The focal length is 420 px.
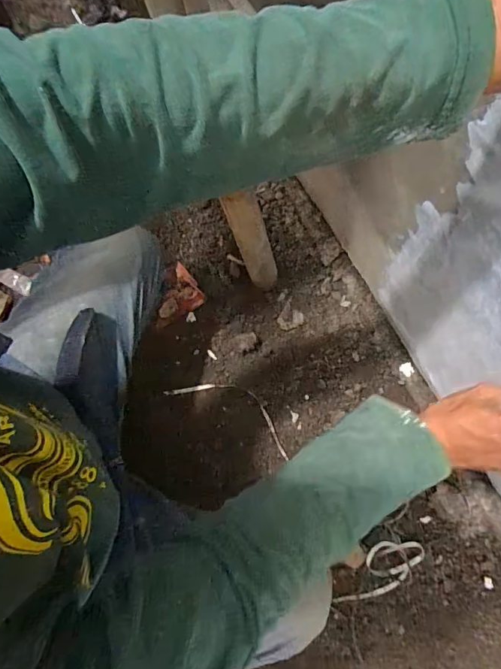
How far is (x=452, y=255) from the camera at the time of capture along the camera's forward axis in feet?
1.75

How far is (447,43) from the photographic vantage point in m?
0.23

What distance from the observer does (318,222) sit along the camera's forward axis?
2.931ft

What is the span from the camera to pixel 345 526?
38.1 cm

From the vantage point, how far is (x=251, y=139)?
0.865 feet

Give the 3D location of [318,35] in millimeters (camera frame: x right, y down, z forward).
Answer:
(38, -166, 233)

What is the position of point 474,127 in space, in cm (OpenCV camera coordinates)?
(21.8, -20.2, 40.9)

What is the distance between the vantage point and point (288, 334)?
87.2cm

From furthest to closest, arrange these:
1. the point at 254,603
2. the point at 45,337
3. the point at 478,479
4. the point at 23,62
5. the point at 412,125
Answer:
the point at 478,479 → the point at 45,337 → the point at 254,603 → the point at 412,125 → the point at 23,62

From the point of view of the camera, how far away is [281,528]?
1.236 feet

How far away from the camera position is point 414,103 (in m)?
0.26

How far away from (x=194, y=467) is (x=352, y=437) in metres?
0.45

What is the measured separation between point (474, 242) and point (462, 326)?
0.484 ft

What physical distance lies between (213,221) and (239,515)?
655 millimetres

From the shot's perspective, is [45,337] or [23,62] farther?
[45,337]

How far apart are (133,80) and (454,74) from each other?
183 millimetres

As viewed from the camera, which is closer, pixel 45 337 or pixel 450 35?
pixel 450 35

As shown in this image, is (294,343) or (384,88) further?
(294,343)

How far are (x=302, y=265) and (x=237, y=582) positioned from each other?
0.66 meters

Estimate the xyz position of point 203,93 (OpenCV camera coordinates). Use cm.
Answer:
(-2.6, -13.6, 23.7)

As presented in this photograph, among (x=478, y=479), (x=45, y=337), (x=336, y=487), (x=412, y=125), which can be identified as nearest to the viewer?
(x=412, y=125)

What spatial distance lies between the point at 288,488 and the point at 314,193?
653 mm

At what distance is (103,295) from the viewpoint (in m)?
0.60
